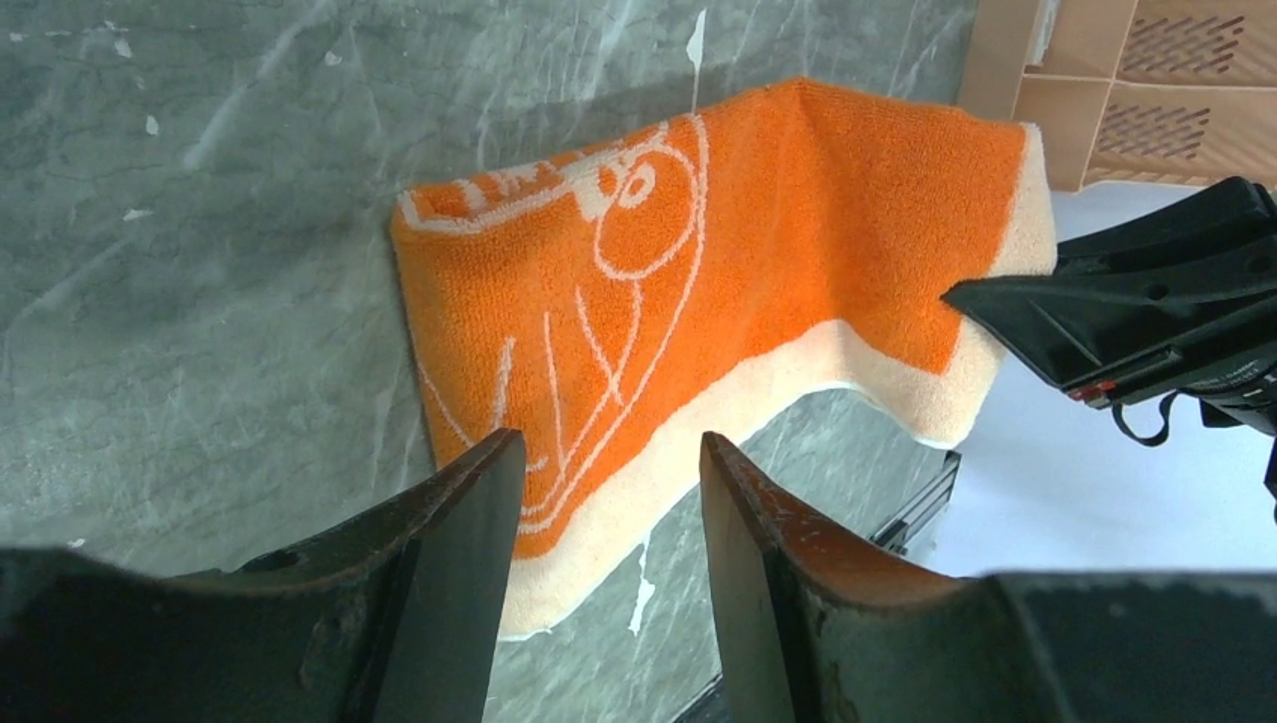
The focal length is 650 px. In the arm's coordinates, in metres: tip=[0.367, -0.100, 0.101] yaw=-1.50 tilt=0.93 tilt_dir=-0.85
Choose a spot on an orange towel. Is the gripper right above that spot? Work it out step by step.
Orange towel: pixel (684, 274)
Spot straight below the gripper: (447, 363)
Gap right in the picture ≈ 0.112 m
Gap up in the picture ≈ 0.007 m
Picture right, in the arm's axes = (cos(yaw), sin(yaw)) = (cos(-1.50), sin(-1.50)) = (0.071, -0.997)
Picture up, in the arm's axes = (-sin(yaw), cos(yaw)) = (0.997, 0.071)
Move = gap right × picture right + gap up × picture up = 0.112 × (0.071, -0.997) + 0.007 × (0.997, 0.071) = (0.015, -0.111) m
Target = tip + move = (0.367, -0.100) + (0.015, -0.111) = (0.382, -0.211) m
Length of the move = √(0.015² + (-0.111)²) = 0.112 m
Lined up (within 0.02 m)? 0.112 ≥ 0.02, so no
